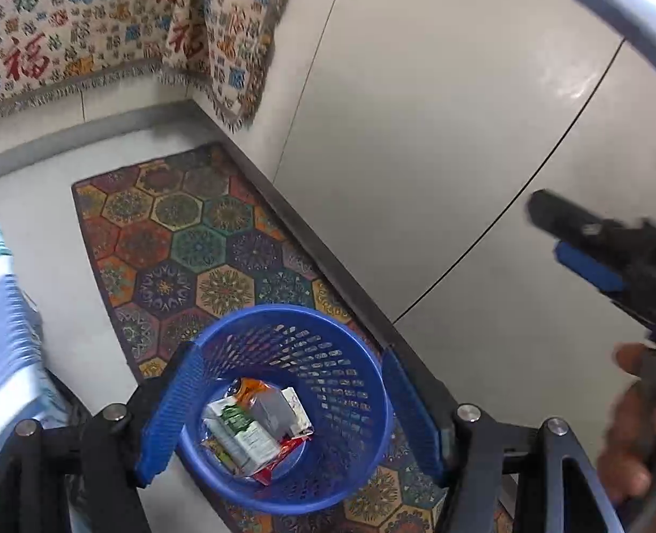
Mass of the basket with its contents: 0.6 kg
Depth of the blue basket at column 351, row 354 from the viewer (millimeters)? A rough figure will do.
Looks like 419 millimetres.
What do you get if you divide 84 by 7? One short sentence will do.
Dividing 84 by 7 gives 12.
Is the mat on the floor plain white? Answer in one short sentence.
No, it has a colorful hexagon pattern.
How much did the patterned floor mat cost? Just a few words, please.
Can't tell from the photo.
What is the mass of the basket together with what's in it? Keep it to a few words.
0.6 kg
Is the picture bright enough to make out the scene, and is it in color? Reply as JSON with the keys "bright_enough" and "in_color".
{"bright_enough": true, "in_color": true}
